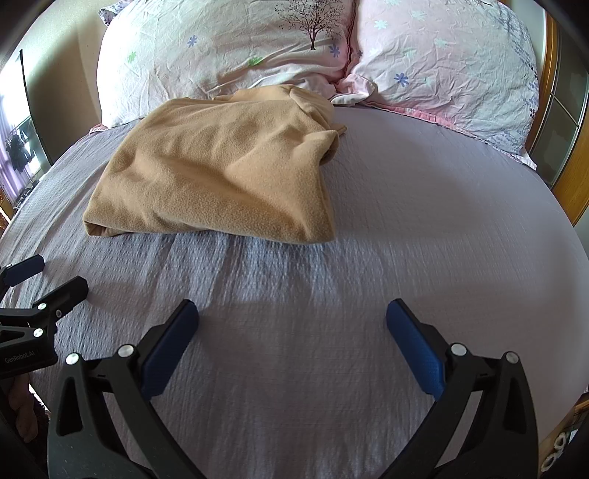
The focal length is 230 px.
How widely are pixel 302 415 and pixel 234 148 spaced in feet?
0.53

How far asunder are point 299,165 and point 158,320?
0.12m

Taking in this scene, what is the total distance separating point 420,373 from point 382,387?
0.03 meters

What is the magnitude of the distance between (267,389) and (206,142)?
165 millimetres

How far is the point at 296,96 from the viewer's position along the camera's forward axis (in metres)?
0.19

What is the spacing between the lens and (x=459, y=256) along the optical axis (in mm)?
131

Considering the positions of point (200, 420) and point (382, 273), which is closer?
point (200, 420)

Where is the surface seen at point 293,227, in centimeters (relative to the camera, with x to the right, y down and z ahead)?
(0.0, -0.7, 11.3)

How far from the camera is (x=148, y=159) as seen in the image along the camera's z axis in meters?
0.14

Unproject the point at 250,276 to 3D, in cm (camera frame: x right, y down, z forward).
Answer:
(-2.5, 2.0, 12.3)

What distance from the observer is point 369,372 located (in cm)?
8.9

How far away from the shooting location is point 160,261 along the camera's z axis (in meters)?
0.13

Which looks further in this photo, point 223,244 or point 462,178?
point 462,178

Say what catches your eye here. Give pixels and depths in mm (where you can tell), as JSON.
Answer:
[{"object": "garment", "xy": [217, 166], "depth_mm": 141}, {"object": "pillows", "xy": [236, 48]}]

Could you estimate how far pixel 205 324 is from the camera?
0.10 meters

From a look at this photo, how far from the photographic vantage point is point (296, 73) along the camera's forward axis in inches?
10.98

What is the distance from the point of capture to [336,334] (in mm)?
102

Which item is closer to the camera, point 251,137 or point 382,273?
point 382,273
